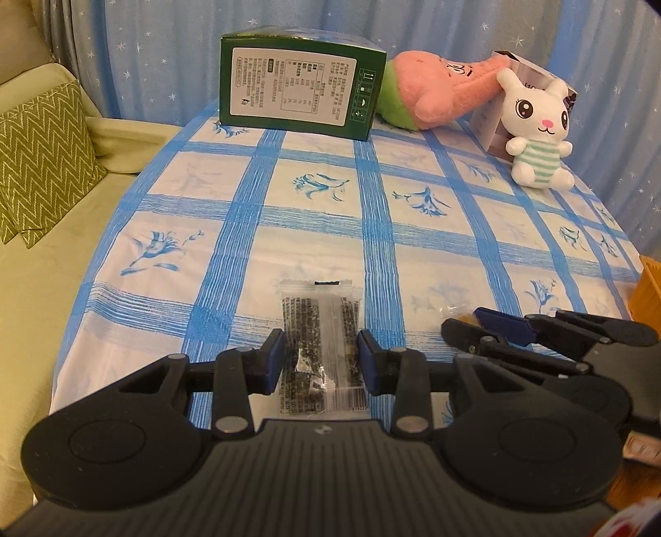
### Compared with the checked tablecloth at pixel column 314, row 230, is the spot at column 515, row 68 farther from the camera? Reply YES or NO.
YES

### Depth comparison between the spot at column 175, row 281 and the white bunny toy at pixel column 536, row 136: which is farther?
the white bunny toy at pixel column 536, row 136

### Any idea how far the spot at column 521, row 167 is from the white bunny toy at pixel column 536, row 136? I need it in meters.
~0.056 m

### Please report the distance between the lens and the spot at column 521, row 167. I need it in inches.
~14.6 in

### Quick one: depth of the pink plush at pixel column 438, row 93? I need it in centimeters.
~37.9 cm

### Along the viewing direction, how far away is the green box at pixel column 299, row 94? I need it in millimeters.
~348 mm

